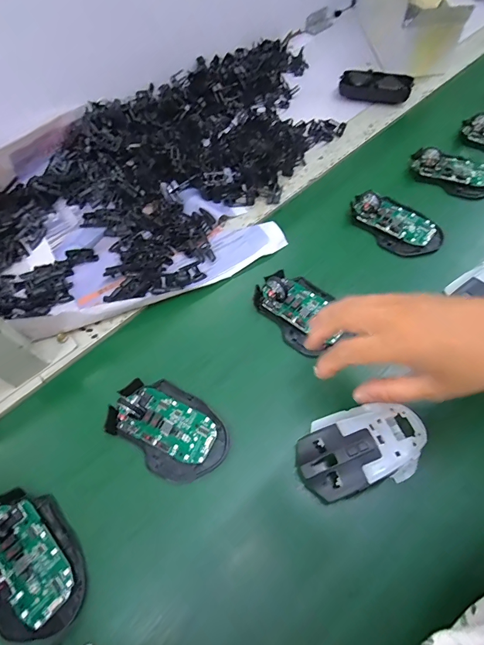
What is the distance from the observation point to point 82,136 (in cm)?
50.7

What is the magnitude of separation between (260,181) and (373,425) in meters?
0.344

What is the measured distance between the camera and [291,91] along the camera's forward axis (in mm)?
588

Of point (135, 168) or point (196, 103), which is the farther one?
point (196, 103)

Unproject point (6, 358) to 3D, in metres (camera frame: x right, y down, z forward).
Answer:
(-0.214, 0.033, 0.323)

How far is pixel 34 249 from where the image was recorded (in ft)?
1.496

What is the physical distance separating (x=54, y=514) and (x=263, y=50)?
74.1 centimetres

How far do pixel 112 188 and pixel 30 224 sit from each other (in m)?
0.116

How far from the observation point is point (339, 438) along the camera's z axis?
0.295 m

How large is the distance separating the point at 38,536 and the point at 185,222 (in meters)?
0.355

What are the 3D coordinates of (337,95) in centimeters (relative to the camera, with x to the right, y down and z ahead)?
(15.4, -36.6, 57.2)

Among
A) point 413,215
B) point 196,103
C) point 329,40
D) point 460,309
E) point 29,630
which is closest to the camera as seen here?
point 460,309

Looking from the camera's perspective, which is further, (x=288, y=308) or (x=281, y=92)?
(x=281, y=92)

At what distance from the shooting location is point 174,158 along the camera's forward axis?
1.539 ft

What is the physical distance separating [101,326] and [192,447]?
0.171 metres

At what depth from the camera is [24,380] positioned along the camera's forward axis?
361 mm

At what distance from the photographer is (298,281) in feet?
1.328

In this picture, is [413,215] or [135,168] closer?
[413,215]

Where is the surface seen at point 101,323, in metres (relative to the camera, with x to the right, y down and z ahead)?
(-0.157, 0.002, 0.395)

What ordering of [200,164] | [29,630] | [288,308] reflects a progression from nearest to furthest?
[29,630] < [288,308] < [200,164]

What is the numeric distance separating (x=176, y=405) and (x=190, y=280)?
14.7 cm

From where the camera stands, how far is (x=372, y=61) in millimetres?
629

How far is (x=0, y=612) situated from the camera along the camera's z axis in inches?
10.59
